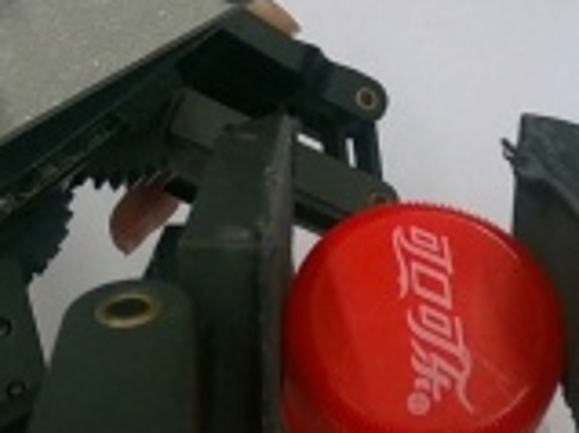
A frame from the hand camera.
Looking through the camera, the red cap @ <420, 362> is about 0.095m away.
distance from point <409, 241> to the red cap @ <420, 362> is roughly 0.017m
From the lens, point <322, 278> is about 0.102m away.
